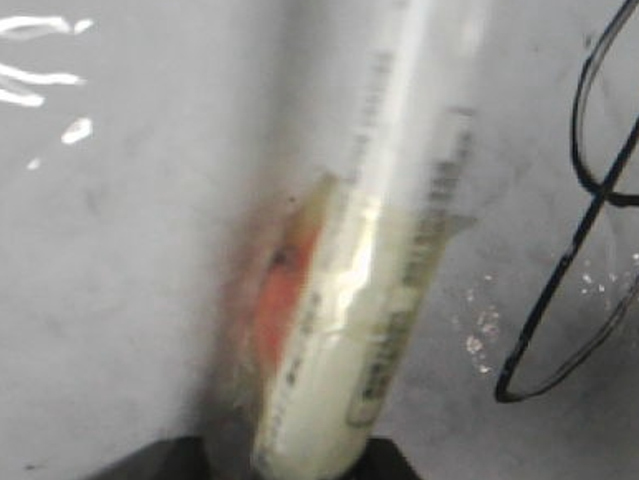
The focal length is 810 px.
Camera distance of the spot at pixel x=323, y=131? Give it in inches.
I'd say 5.0 in.
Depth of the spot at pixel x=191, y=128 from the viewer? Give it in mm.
I'd say 113 mm.
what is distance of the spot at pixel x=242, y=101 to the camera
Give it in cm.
It's roughly 11.7 cm from the lens.
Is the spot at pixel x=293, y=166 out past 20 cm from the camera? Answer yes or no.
no
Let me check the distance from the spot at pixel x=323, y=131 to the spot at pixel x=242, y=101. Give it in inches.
The distance is about 0.6 in.
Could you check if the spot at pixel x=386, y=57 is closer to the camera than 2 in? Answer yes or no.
no
